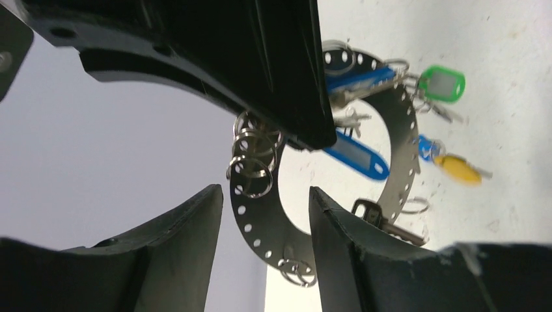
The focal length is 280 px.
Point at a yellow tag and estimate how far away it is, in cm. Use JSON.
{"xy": [455, 166], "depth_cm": 33.1}
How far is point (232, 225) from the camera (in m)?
0.775
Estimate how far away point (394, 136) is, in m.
0.186
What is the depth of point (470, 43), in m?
0.341
